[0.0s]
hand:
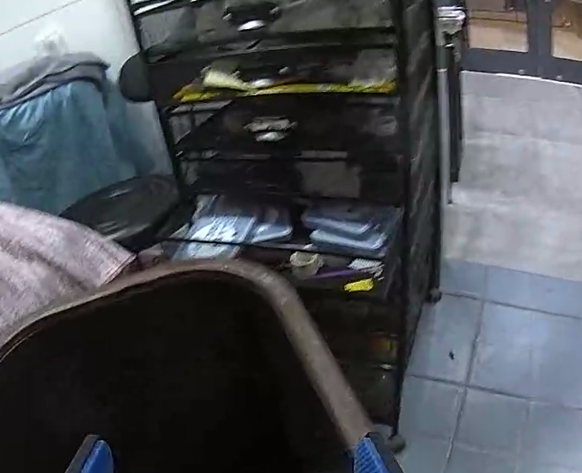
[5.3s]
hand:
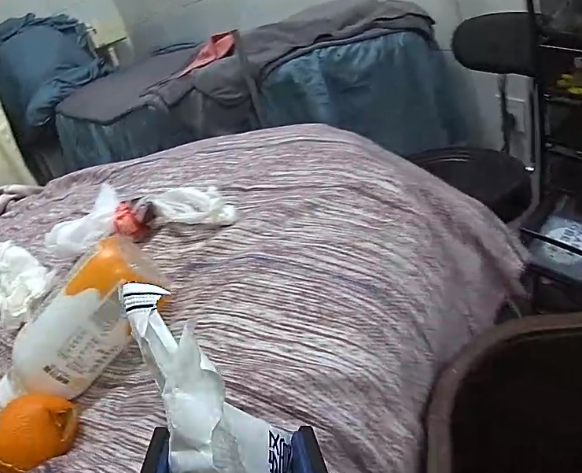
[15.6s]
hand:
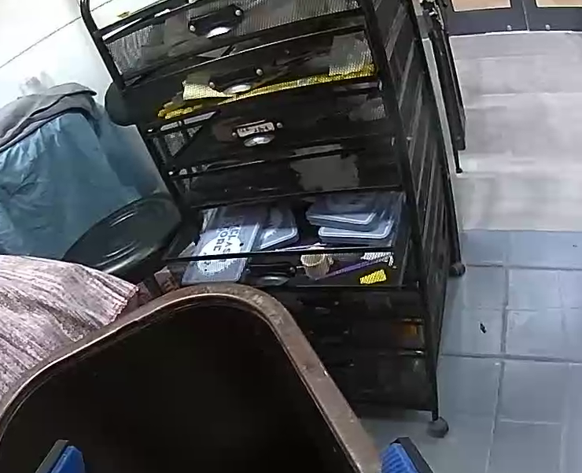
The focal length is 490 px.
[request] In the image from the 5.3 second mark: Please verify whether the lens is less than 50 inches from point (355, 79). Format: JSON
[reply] {"value": true}
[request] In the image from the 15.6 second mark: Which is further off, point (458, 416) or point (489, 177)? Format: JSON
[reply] {"value": "point (489, 177)"}
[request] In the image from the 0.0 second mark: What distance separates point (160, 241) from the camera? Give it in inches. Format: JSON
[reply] {"value_in": 28.3}
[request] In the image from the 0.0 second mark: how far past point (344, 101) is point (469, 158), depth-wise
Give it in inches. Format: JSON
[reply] {"value_in": 62.1}
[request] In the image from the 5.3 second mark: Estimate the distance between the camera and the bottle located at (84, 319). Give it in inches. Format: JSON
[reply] {"value_in": 10.5}
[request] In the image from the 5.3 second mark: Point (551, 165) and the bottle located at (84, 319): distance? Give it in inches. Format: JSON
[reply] {"value_in": 24.7}
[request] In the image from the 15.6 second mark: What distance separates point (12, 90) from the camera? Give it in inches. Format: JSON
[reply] {"value_in": 51.8}
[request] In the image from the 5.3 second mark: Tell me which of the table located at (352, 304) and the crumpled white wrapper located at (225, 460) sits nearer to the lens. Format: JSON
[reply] {"value": "crumpled white wrapper"}
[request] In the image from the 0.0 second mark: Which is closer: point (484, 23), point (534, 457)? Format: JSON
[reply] {"value": "point (534, 457)"}
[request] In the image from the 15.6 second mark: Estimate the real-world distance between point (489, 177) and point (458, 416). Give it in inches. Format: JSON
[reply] {"value_in": 40.8}
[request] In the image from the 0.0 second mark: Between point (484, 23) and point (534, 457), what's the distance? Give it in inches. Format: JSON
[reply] {"value_in": 143.4}
